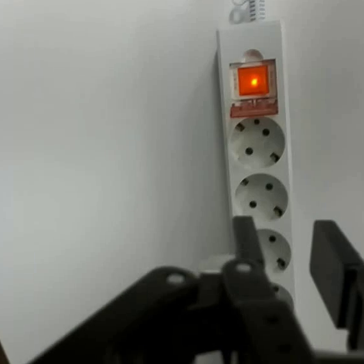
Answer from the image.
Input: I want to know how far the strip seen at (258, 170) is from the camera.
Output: Roughly 347 millimeters from the viewpoint.
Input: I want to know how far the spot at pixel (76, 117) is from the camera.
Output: Roughly 403 millimeters from the viewpoint.
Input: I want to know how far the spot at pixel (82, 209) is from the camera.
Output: Roughly 414 millimeters from the viewpoint.
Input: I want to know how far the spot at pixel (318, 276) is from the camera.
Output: Roughly 160 millimeters from the viewpoint.
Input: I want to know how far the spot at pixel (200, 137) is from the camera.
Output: Roughly 386 millimeters from the viewpoint.
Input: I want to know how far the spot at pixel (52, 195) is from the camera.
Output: Roughly 417 millimeters from the viewpoint.
